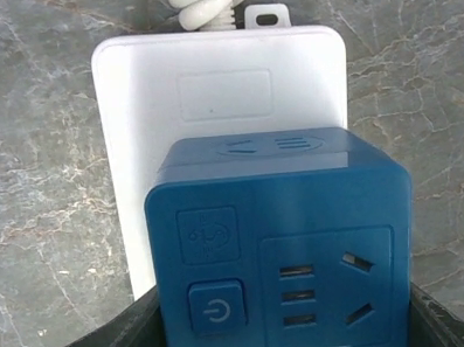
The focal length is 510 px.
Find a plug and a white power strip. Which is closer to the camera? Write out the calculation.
Plug: at (278, 206), depth ~ 11.1 cm
White power strip: at (255, 80), depth ~ 15.7 cm
Comparison: 11.1 < 15.7
Answer: plug
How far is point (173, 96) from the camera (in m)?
0.154
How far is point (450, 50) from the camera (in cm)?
19.6
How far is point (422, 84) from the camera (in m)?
0.199
